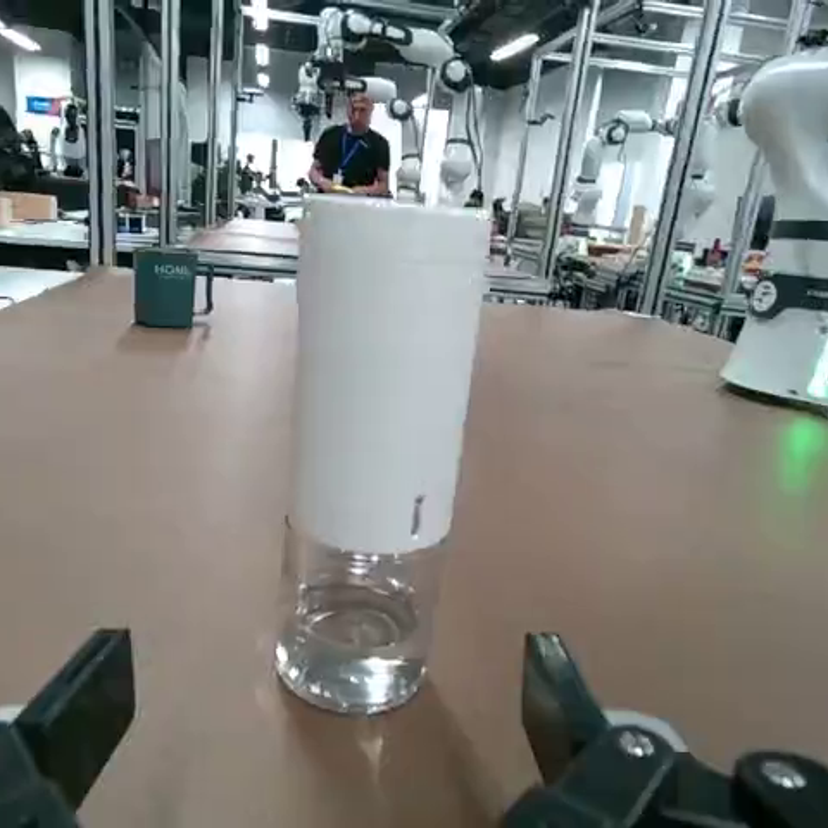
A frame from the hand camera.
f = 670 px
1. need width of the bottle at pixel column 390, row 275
6.0 cm
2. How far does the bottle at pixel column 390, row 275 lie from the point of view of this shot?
20.2 cm
